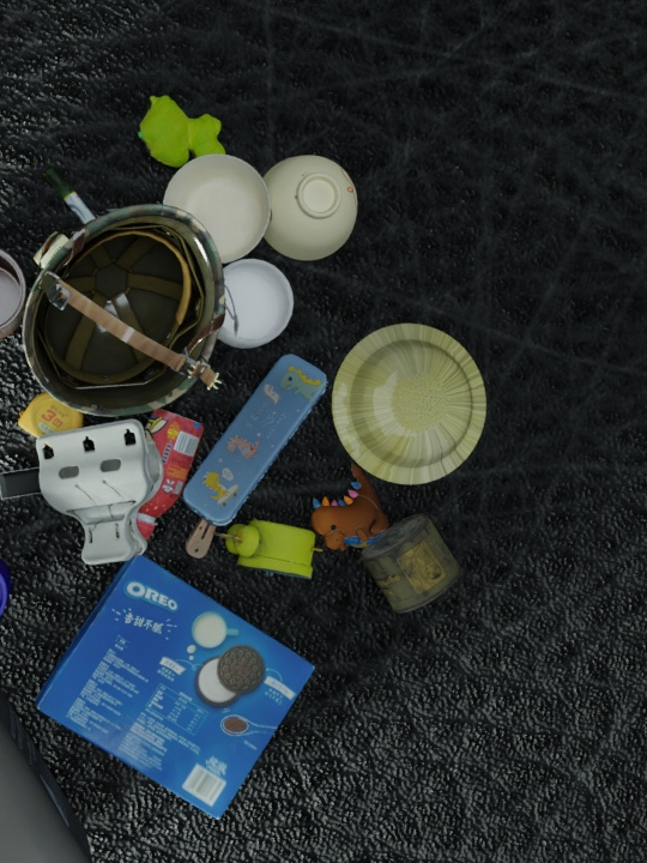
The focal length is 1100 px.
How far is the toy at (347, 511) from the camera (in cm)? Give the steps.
Edges: (319, 539), (375, 491)
Real size ≈ 8.2 cm
Apparent size = √((375 − 319)² + (539 − 491)²) = 74 px
Depth = focal length × real size / apparent size = 1100 × 8.2 / 74 = 121.9 cm
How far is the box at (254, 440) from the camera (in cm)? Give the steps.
Edges: (309, 363), (199, 517)
Real size ≈ 20.6 cm
Apparent size = √((309 − 199)² + (517 − 363)²) = 189 px
Depth = focal length × real size / apparent size = 1100 × 20.6 / 189 = 119.9 cm
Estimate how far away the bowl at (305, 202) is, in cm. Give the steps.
Edges: (310, 155), (310, 261)
Real size ≈ 11.7 cm
Apparent size = 261 − 155 = 106 px
Depth = focal length × real size / apparent size = 1100 × 11.7 / 106 = 121.4 cm
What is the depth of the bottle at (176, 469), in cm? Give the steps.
Edges: (181, 415), (143, 539)
Real size ≈ 13.9 cm
Apparent size = √((181 − 143)² + (539 − 415)²) = 130 px
Depth = focal length × real size / apparent size = 1100 × 13.9 / 130 = 117.6 cm
